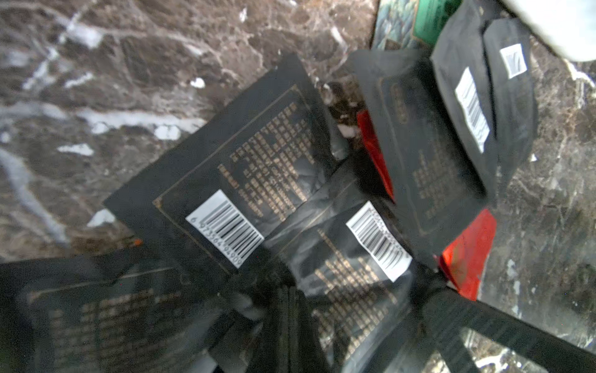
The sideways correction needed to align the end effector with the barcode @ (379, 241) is 4.0 cm right.
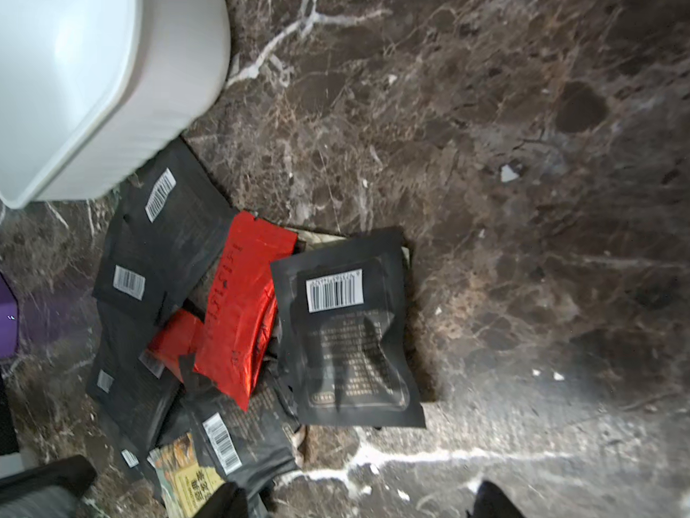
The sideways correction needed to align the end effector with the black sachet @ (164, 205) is 13.5 cm left.
